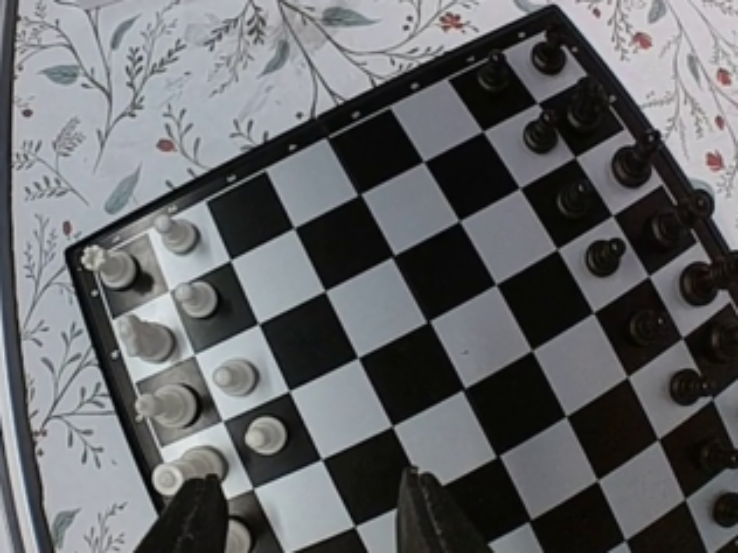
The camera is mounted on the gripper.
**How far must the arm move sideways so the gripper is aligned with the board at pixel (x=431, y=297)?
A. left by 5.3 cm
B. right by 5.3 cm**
B. right by 5.3 cm

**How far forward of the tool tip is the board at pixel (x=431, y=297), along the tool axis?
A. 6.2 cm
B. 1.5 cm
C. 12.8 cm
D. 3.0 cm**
C. 12.8 cm

